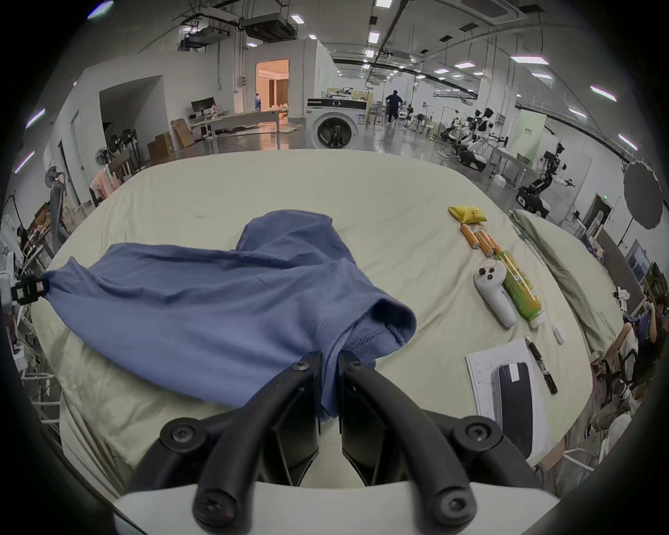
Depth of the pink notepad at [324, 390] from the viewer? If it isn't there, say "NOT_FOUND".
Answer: NOT_FOUND
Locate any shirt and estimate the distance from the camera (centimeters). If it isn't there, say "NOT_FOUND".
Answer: [217, 307], 21.8 centimetres
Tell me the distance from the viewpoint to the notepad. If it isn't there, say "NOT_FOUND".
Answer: 20.5 centimetres.
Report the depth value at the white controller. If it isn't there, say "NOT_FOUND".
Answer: 27.9 centimetres.
